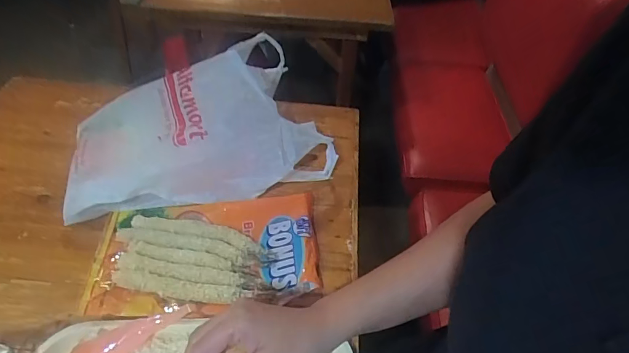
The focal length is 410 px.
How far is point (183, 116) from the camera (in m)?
0.49
